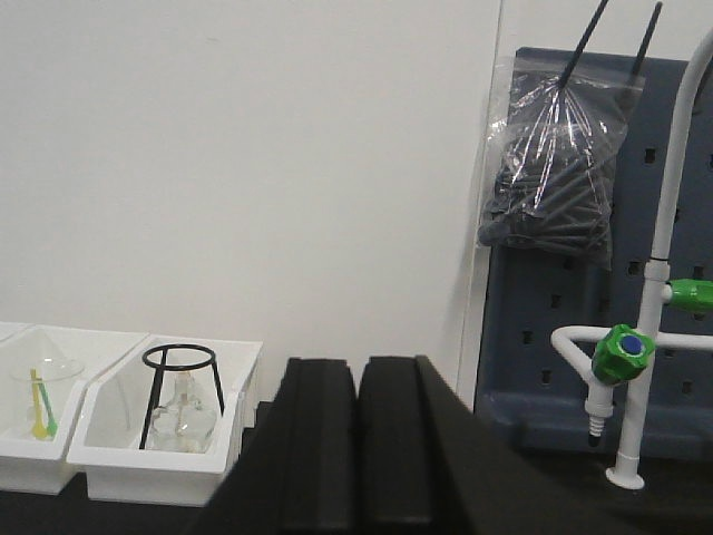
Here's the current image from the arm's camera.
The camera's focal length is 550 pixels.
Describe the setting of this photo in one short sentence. It looks like a laboratory bench in front of a plain white wall.
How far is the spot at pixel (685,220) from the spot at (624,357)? 37.8 cm
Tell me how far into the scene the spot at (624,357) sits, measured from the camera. 47.2 cm
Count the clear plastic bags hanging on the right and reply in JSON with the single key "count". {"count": 1}
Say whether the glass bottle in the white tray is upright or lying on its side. upright
